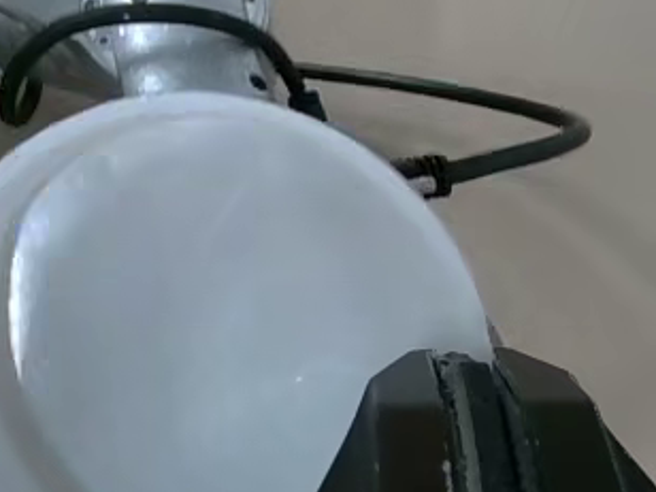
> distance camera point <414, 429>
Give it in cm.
Around 6.9 cm.
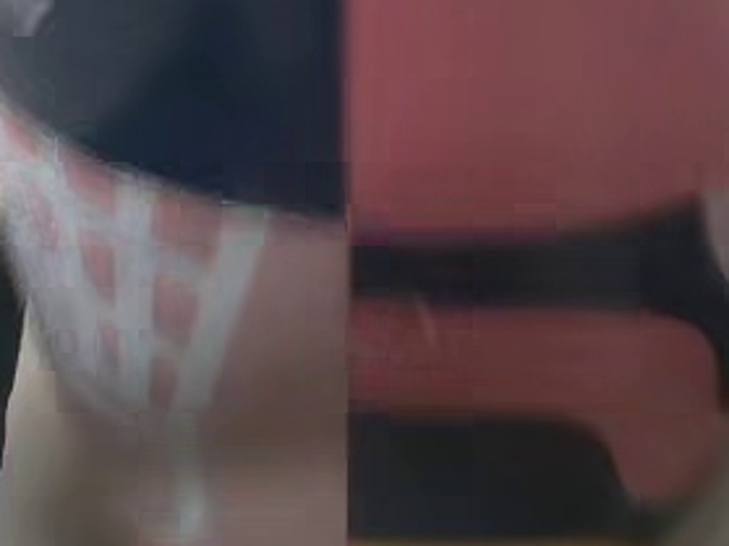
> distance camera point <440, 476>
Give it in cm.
Around 7.3 cm.
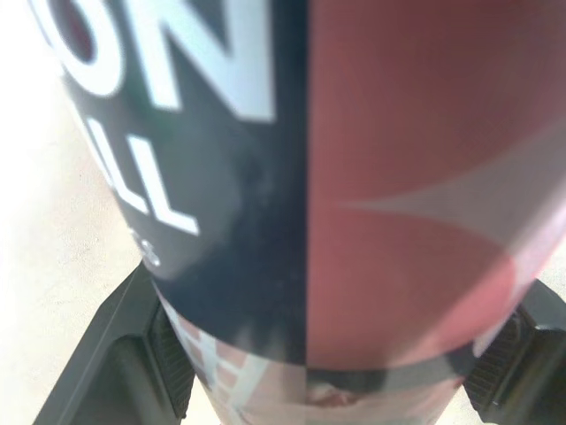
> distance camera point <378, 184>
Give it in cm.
Around 4.1 cm.
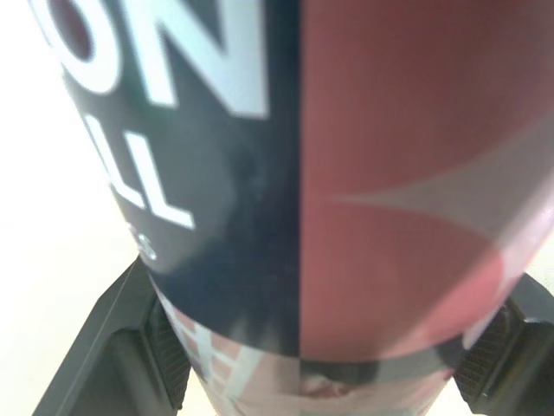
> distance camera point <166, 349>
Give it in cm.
Around 6.3 cm.
